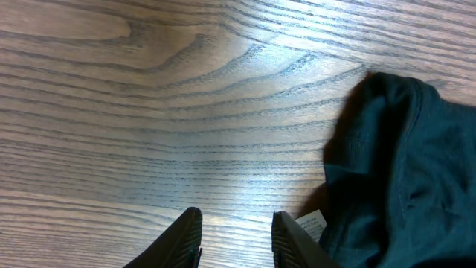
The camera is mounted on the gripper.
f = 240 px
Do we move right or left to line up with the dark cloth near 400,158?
Right

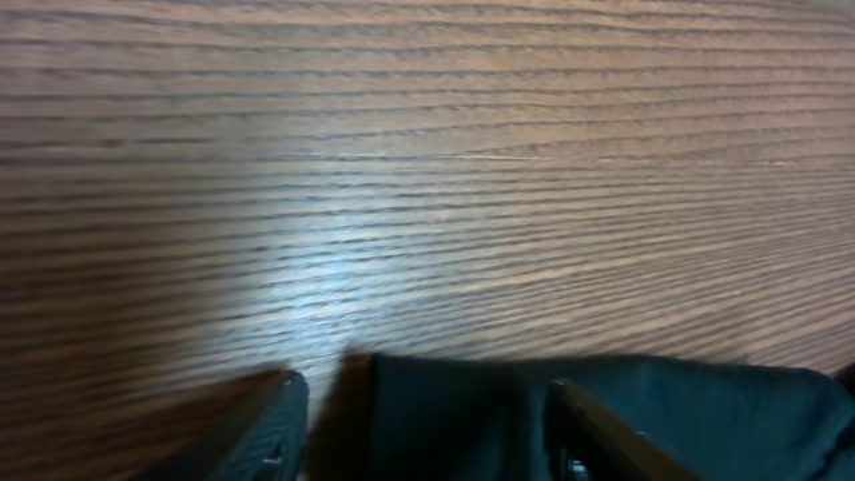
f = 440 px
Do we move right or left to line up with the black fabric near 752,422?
Right

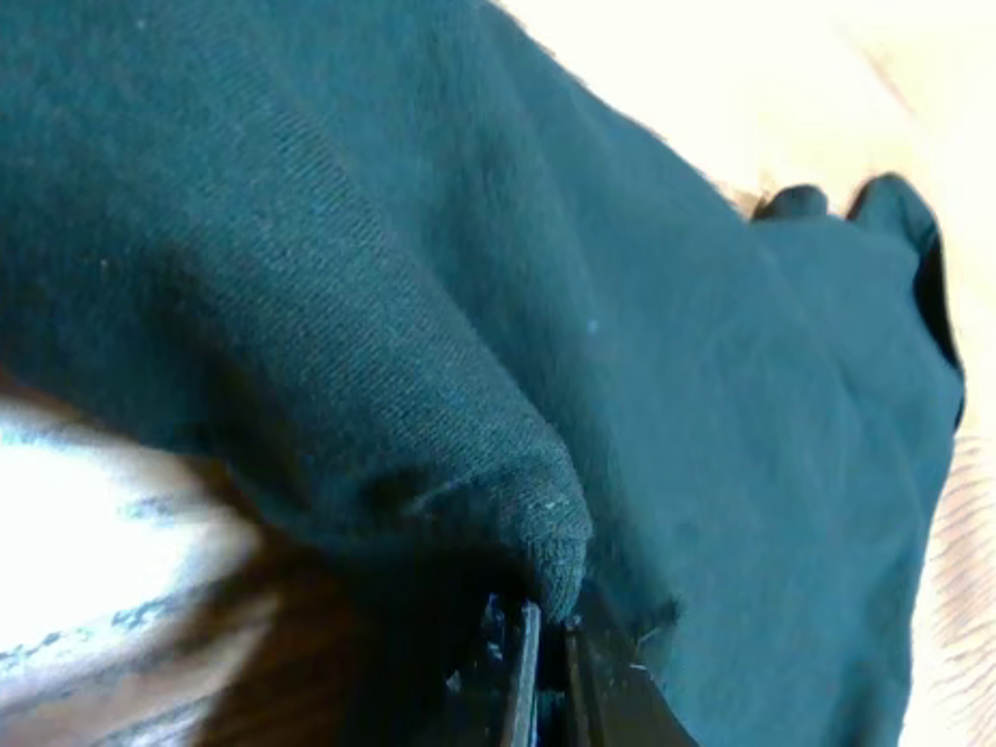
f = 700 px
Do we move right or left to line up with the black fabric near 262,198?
Left

